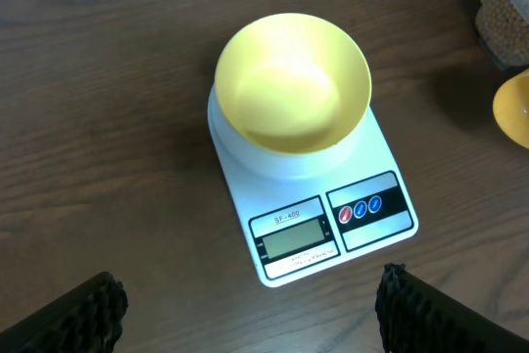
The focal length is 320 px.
The bright yellow scoop at column 528, row 97 sits 27.8 cm from the gripper's fingertips.
The lateral shift required before the jaws line up with the scale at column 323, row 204 is 6.4 cm to the right.
From where the picture was taken, the scale is about 28.2 cm away.
